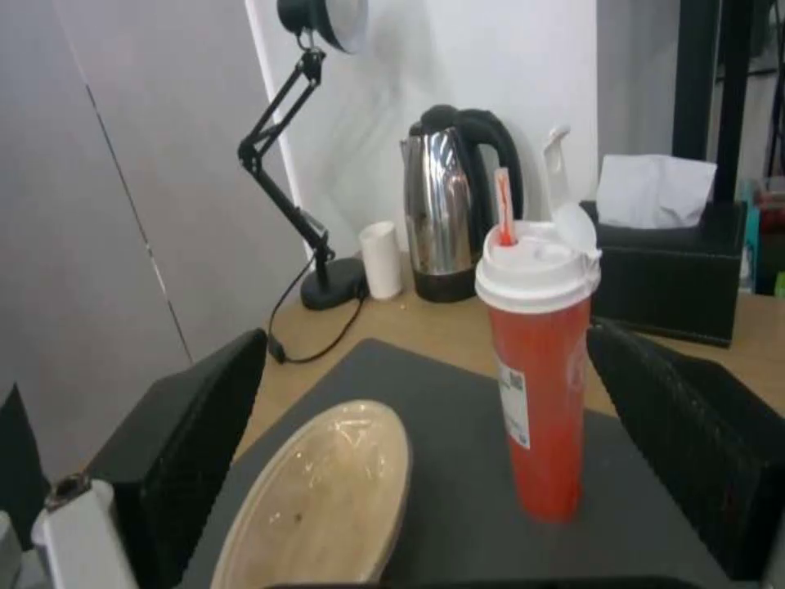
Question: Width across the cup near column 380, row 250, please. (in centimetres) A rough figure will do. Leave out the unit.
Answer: 7

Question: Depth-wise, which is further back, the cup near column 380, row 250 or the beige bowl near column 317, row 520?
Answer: cup

